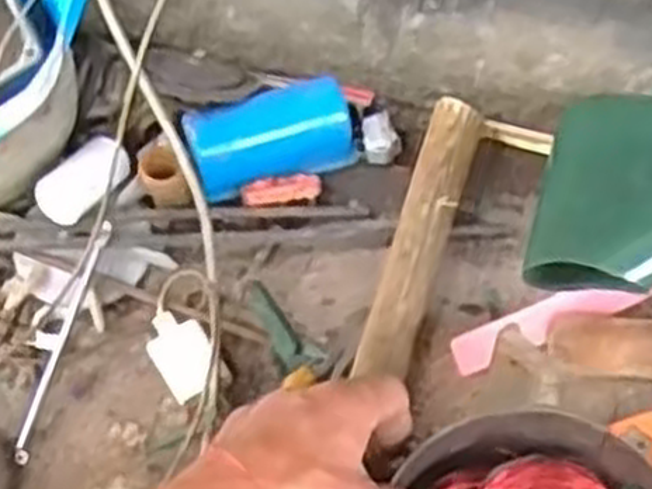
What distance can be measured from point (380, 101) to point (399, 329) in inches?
7.93

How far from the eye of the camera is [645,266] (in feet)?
2.180

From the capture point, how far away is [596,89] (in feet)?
2.487

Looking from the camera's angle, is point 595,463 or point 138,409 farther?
point 138,409

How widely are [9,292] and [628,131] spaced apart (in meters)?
0.425

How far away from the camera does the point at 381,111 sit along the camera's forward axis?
804 millimetres

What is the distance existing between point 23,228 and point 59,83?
0.342 ft

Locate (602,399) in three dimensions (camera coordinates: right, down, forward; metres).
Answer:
(0.183, 0.103, 0.715)

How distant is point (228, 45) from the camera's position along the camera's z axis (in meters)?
0.846

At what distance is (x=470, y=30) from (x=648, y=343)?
9.45 inches

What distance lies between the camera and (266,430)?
44.4 cm

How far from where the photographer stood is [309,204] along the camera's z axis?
783mm

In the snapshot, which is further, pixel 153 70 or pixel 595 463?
pixel 153 70

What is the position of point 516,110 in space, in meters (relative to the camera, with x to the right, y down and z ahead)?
(0.138, -0.096, 0.802)

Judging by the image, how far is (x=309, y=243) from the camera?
77.4 centimetres

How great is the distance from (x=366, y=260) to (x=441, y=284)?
0.056 meters

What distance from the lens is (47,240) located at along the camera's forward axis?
2.504 feet

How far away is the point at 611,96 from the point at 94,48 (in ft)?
1.201

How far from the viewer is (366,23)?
0.766 metres

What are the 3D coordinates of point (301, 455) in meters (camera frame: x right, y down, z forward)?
(-0.010, 0.086, 0.434)
